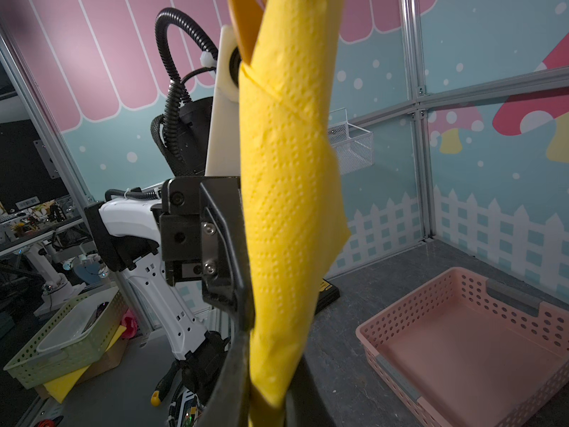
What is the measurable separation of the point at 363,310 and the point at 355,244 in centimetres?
26.8

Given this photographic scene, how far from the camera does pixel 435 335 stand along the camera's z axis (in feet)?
1.76

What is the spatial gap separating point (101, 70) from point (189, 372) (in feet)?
2.29

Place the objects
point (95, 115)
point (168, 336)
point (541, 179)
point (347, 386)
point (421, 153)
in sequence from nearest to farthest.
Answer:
1. point (168, 336)
2. point (347, 386)
3. point (541, 179)
4. point (95, 115)
5. point (421, 153)

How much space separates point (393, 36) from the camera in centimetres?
70.6

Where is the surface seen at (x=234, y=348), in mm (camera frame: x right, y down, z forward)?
(-17, 42, 79)

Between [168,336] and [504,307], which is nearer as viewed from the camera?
[168,336]

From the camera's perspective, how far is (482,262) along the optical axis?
2.272ft

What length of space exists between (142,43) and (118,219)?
0.48 m

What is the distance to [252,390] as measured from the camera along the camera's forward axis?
68 millimetres

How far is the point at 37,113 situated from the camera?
1.795 feet

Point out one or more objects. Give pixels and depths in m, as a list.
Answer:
- embossed roll (286,203): 0.054 m
- pink slotted basket (478,333): 0.520 m

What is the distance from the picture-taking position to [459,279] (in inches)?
22.58

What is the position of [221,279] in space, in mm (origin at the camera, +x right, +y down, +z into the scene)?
(-33, 32, 124)

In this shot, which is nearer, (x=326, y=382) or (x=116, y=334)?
(x=326, y=382)

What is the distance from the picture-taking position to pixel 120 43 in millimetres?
565

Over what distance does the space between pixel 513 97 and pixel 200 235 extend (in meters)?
0.72

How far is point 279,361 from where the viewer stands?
6.2 cm
